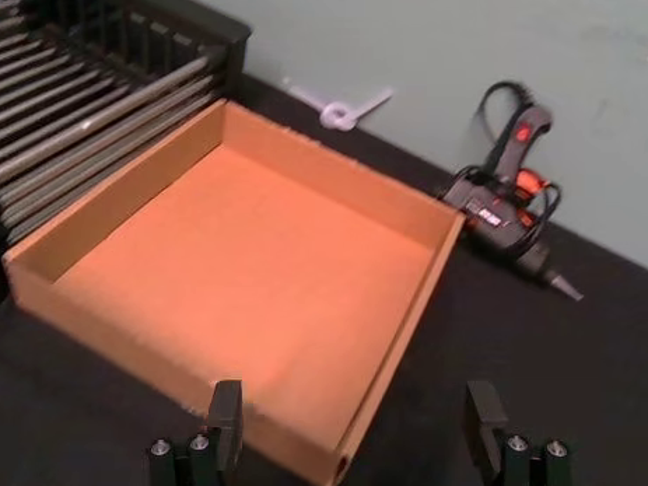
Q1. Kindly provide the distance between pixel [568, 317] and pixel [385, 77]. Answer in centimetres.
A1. 23.7

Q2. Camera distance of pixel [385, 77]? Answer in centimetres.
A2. 45.7

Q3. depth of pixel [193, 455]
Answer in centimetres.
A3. 15.2

